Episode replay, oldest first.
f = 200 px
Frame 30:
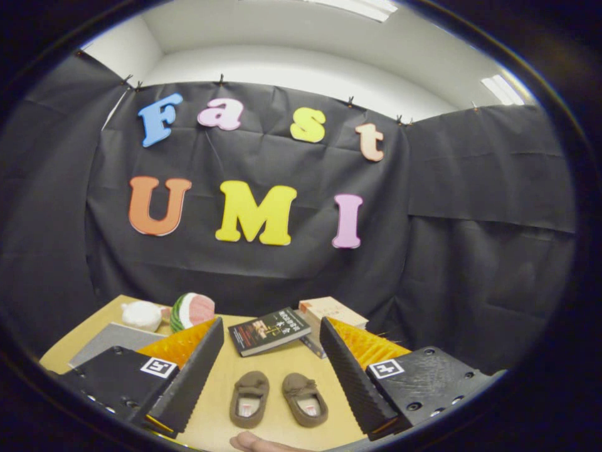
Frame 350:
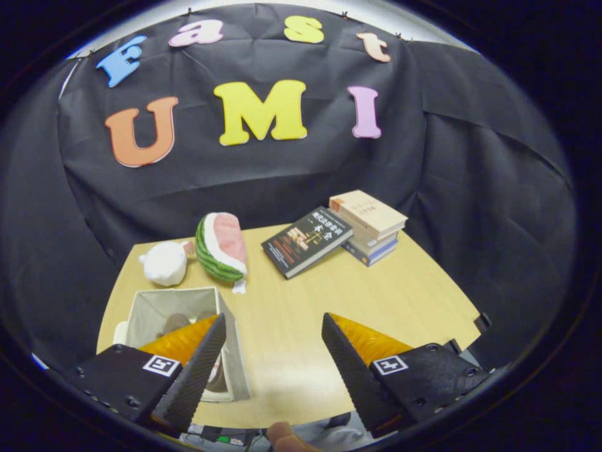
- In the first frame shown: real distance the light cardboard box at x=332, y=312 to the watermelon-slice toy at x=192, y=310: 49.1 centimetres
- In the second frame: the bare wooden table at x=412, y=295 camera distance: 51.8 centimetres
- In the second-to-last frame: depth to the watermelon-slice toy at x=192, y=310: 54.4 centimetres
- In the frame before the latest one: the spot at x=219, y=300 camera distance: 84.3 centimetres
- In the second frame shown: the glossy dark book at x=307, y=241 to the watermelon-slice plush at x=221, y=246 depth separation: 9.7 centimetres
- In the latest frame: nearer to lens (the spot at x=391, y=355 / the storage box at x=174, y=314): the spot at x=391, y=355
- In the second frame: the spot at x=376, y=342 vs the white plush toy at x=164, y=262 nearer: the spot at x=376, y=342
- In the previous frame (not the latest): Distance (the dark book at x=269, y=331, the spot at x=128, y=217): 86.7 centimetres
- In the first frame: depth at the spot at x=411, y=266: 103.8 centimetres
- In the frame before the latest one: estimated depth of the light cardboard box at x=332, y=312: 66.3 centimetres
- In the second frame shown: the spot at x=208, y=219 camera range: 59.9 centimetres
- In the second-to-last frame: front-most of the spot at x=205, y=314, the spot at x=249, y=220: the spot at x=205, y=314
